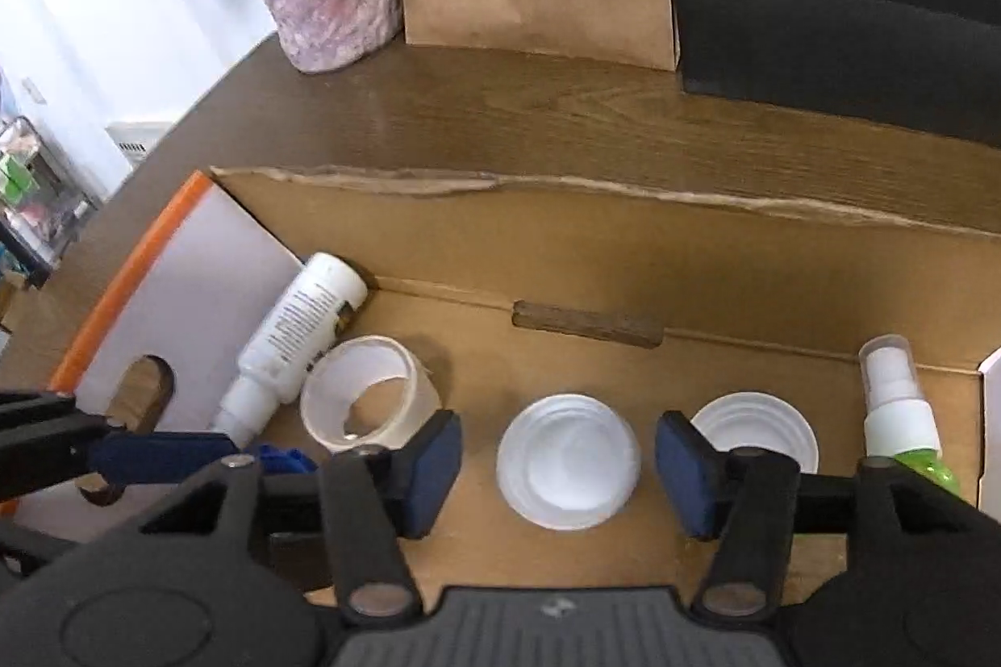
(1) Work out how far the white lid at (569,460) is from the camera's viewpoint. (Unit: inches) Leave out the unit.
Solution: 7
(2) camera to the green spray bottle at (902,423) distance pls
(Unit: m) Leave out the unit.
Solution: 0.15
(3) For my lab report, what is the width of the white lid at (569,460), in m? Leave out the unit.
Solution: 0.04
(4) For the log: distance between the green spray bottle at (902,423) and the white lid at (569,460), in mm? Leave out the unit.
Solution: 100
